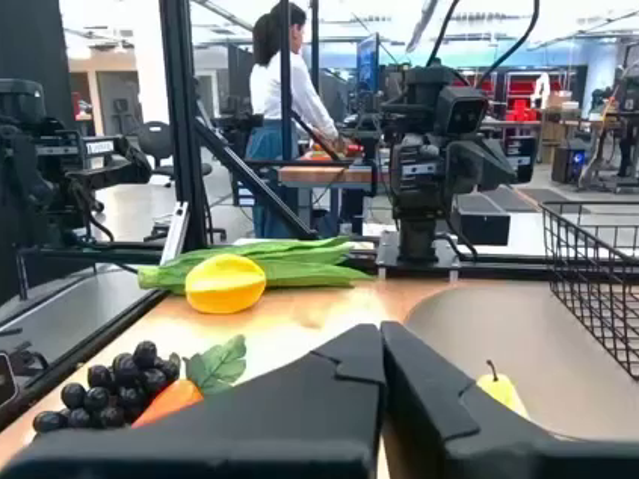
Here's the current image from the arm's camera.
object width the yellow fruit seen at (225, 280) (centimeters) ... 10.0
camera-nearest of the orange carrot seen at (179, 387) and the yellow fruit seen at (225, 280) ... orange carrot
3D distance between the orange carrot seen at (179, 387) and the yellow fruit seen at (225, 280) (centimeters) ... 24.0
